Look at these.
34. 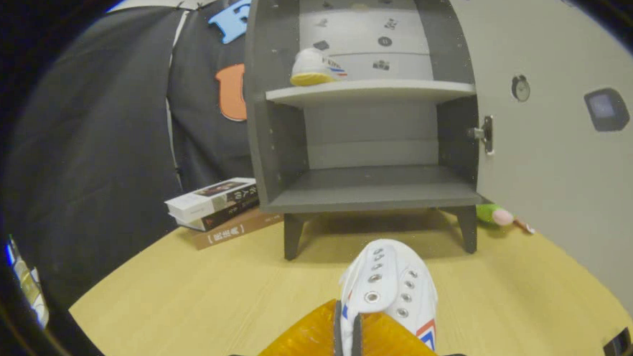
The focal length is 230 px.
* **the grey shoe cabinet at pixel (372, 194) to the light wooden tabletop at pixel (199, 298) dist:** 0.308 m
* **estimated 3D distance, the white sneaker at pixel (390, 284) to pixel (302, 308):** 0.165 m
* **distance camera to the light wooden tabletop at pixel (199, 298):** 0.267 m
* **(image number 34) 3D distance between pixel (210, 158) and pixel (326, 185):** 0.695 m
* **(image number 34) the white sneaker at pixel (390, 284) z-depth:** 0.128 m
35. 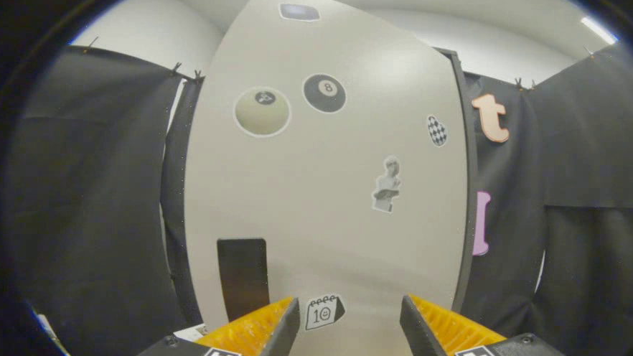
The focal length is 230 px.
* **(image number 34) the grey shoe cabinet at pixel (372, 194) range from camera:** 0.321 m
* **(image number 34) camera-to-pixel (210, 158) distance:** 0.911 m
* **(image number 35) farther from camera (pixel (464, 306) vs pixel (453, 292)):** Pixel (464, 306)
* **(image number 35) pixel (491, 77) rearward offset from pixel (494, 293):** 0.147 m
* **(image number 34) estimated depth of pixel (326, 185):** 0.402 m
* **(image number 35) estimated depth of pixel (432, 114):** 0.283 m
